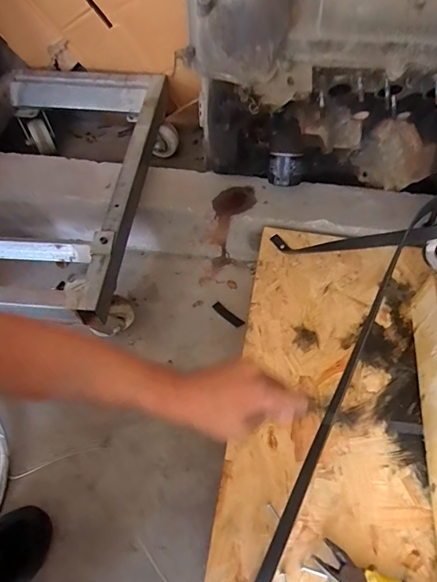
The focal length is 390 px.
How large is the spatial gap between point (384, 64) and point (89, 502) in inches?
32.20

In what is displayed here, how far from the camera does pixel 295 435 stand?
0.605 m

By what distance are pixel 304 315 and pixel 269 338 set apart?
8.2cm

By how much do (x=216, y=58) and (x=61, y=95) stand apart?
71.2 centimetres

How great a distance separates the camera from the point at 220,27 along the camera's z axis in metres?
0.461

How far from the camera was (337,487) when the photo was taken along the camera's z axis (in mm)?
564

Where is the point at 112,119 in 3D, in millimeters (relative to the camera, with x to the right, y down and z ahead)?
(-327, -527, 1267)

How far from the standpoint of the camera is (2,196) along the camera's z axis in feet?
3.029

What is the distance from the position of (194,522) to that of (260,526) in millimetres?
161

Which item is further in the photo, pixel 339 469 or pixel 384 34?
pixel 339 469

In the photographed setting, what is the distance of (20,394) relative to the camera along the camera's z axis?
1.212ft

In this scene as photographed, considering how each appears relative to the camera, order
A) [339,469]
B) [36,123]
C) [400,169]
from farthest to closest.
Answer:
[36,123] → [400,169] → [339,469]

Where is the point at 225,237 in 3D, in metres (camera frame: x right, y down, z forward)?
(0.017, -0.120, 0.908)

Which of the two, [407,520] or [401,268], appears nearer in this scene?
[407,520]

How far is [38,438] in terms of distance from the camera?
2.431 ft

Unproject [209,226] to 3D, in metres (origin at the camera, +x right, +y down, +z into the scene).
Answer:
(-0.019, -0.144, 0.903)

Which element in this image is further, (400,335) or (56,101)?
(56,101)

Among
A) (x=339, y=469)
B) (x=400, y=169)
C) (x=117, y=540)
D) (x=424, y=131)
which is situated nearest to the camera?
(x=339, y=469)

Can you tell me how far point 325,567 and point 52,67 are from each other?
4.266ft

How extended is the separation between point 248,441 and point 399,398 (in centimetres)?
26.1

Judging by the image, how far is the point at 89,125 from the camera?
4.220 ft

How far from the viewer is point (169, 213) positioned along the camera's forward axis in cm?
89.8

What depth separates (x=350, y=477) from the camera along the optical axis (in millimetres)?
572
